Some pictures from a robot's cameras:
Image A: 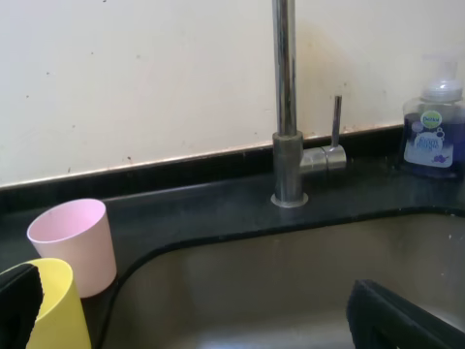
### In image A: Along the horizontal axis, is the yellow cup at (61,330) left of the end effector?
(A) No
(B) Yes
B

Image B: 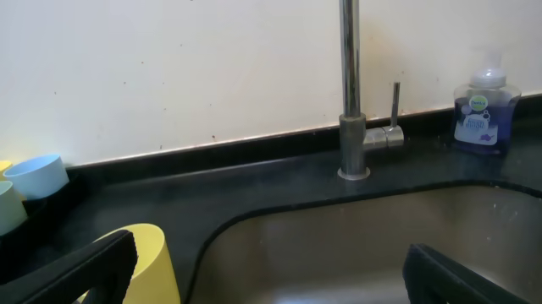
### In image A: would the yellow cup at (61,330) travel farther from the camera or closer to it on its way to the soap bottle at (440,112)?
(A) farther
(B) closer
A

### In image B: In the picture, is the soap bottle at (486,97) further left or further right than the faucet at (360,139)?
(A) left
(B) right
B

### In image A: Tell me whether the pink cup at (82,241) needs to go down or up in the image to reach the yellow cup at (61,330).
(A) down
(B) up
A

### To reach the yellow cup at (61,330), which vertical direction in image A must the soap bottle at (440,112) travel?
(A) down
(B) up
A

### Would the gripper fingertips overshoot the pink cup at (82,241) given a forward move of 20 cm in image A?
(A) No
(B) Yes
B

